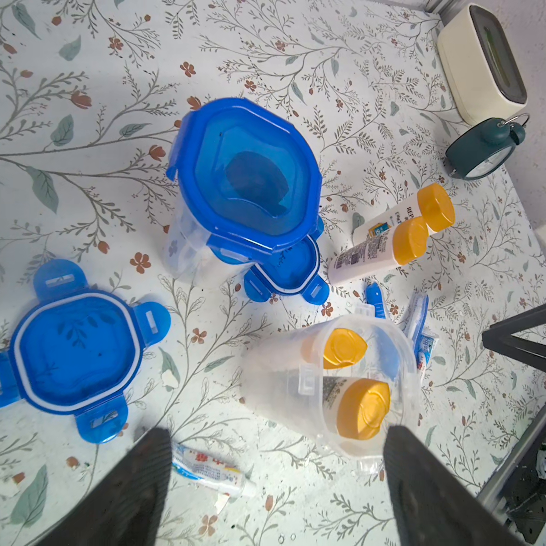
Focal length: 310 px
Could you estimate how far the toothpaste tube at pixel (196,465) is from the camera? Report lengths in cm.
23.9 centimeters
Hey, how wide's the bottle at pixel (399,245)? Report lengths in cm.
3.4 centimeters
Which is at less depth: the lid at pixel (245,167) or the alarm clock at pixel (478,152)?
the lid
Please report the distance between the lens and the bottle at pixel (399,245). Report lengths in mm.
263 millimeters
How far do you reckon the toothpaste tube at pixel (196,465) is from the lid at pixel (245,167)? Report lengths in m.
0.213 meters
